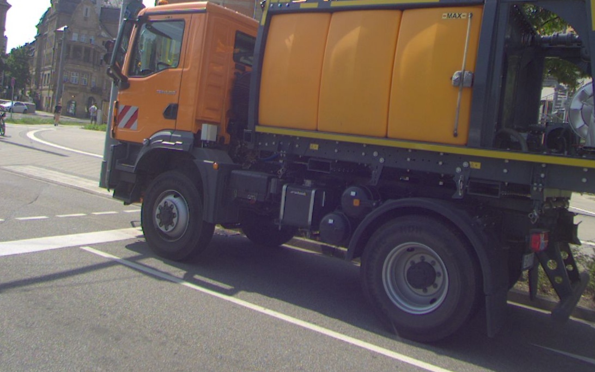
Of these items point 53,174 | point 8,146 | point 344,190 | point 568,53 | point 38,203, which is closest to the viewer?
point 344,190

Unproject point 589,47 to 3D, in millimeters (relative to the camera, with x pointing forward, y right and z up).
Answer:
(5547, 3030, 1391)

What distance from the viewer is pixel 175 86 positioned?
636 centimetres

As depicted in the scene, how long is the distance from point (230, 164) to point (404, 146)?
83.4 inches

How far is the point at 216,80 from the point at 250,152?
1112 mm

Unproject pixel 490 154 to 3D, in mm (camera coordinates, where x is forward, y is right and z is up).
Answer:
(4371, 1554, 248)

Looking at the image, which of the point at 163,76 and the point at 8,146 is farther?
the point at 8,146

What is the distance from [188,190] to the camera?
20.3 ft

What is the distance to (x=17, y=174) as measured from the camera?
1266cm

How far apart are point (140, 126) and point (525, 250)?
4684 millimetres

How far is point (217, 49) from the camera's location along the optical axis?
20.8ft

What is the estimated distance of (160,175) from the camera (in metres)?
7.17

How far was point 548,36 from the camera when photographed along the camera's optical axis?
574cm

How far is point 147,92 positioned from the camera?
6607mm

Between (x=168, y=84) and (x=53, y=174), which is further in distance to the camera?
(x=53, y=174)

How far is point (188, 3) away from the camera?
6.36m

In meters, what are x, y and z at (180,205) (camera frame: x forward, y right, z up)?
(6.28, -1.37, -0.22)

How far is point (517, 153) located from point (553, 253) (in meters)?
0.86

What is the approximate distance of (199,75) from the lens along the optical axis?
6181 mm

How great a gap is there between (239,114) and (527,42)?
11.1 feet

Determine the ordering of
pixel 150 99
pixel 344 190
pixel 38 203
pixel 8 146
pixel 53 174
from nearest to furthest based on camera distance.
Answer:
pixel 344 190, pixel 150 99, pixel 38 203, pixel 53 174, pixel 8 146

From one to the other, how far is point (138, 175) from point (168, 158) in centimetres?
43

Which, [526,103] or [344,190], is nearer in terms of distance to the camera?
[344,190]
